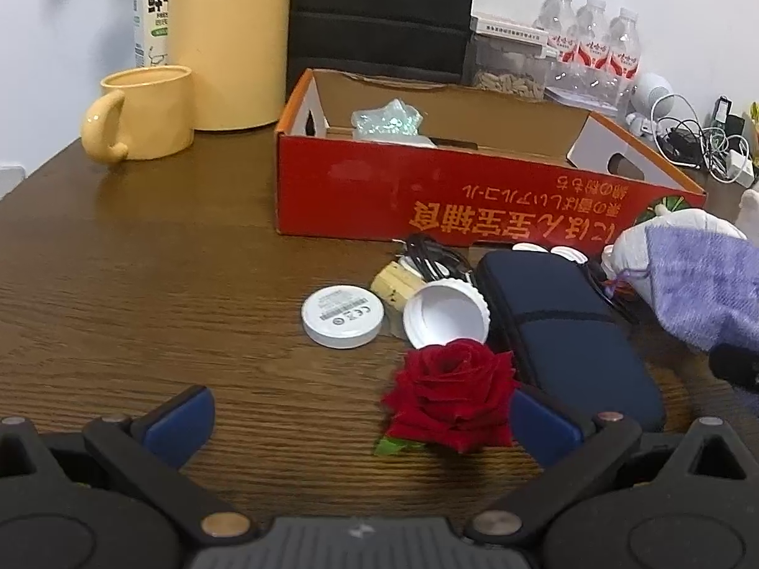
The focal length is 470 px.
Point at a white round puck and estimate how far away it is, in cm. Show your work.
Position in the image: (343, 315)
Opposite edges: (302, 317), (383, 317)
Size in the image = 383 - 302 = 81 px
Physical size ≈ 4.1 cm
Distance = focal length * physical size / size in the image = 470 * 4.1 / 81 = 23.8 cm
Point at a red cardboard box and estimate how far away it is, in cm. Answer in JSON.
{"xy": [512, 169], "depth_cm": 27.7}
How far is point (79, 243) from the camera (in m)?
0.28
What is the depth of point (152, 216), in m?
0.32
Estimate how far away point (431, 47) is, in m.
0.56
